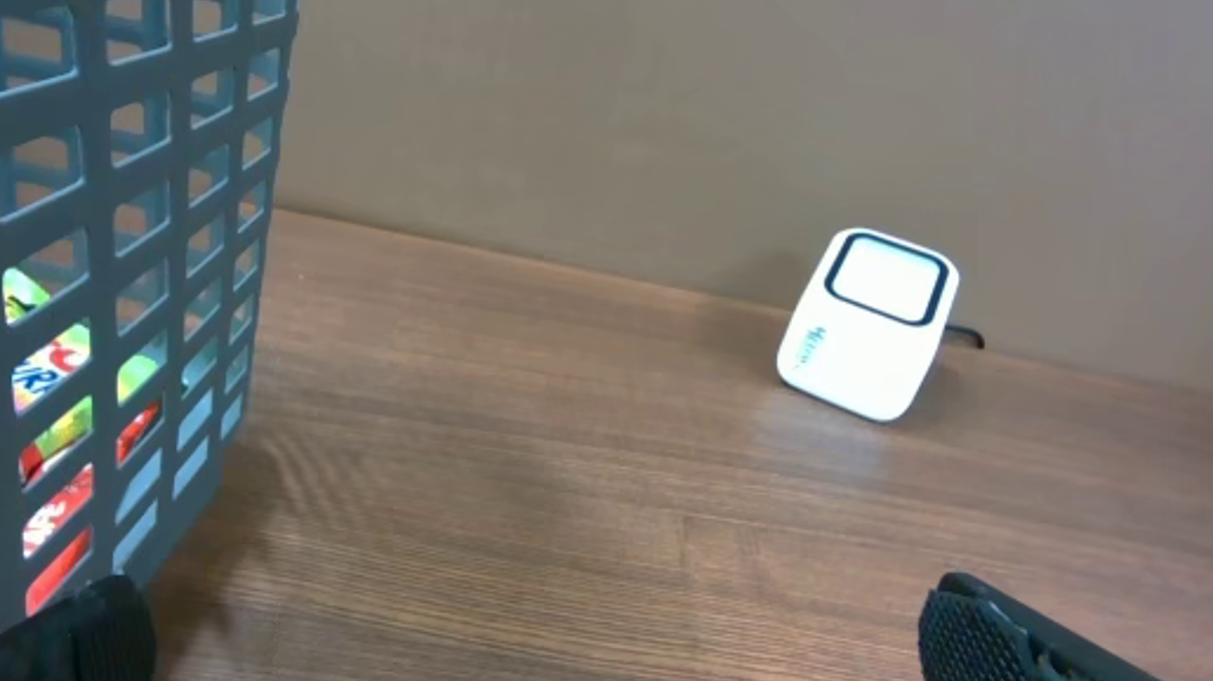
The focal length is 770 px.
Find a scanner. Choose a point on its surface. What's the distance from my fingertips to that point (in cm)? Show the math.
Where the fingertips would meet: pixel (540, 616), depth ≈ 9.5 cm
Scanner: pixel (872, 326), depth ≈ 49.2 cm
Ahead = object depth − fingertip depth = 49.2 − 9.5 = 39.7 cm
Right of the fingertips ≈ 21.1 cm
Down from the fingertips ≈ -4.6 cm
Total distance = √(ahead² + right² + down²) = √(39.7² + 21.1² + (-4.6)²) = 45.2 cm
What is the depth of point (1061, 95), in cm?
53.7
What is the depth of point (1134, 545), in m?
0.437
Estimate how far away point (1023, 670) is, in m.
0.075
